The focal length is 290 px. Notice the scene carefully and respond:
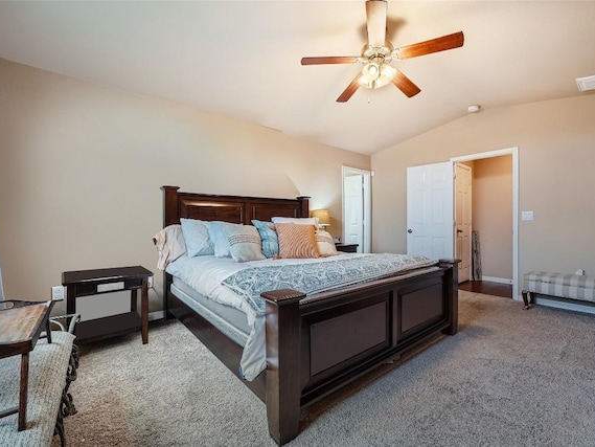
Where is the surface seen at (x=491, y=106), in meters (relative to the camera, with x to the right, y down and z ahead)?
(2.74, -1.64, 3.95)

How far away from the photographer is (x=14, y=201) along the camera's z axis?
2504 mm

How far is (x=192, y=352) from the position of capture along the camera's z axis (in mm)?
2434

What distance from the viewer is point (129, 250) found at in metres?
3.04

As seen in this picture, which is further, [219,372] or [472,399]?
[219,372]

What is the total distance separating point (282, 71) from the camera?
2.88 meters

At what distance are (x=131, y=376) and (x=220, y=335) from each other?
2.34ft

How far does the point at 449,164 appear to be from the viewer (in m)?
4.48

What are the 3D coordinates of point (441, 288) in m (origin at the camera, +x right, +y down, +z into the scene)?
(1.33, 0.60, 2.60)

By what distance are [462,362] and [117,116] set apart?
3.79 meters

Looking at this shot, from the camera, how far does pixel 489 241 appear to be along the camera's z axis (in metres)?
5.20

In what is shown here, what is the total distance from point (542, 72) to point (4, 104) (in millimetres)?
5033

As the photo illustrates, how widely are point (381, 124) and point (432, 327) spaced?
3.01 metres

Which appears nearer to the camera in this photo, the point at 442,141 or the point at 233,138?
the point at 233,138

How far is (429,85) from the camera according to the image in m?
3.34

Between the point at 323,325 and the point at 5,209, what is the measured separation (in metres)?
2.75

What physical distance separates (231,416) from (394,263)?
1.53m

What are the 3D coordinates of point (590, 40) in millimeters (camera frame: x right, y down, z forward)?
(2508, -1565, 2369)

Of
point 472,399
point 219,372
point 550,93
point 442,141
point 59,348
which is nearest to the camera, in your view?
point 59,348

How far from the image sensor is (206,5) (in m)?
2.07

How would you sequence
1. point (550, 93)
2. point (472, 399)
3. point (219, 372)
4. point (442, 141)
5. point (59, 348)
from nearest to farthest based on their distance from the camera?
point (59, 348)
point (472, 399)
point (219, 372)
point (550, 93)
point (442, 141)

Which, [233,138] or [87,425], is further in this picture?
[233,138]

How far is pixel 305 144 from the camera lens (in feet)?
14.8
